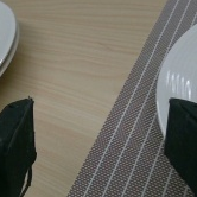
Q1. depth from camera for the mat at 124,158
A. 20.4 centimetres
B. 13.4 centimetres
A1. A

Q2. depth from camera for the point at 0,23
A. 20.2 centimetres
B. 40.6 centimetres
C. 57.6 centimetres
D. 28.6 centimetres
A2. D

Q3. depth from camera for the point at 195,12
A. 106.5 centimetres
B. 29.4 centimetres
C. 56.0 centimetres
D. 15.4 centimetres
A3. B

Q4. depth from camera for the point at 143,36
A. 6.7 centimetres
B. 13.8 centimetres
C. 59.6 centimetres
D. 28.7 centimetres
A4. D

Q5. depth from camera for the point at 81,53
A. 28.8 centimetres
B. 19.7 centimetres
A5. A

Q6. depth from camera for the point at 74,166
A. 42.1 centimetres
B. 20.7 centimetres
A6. B

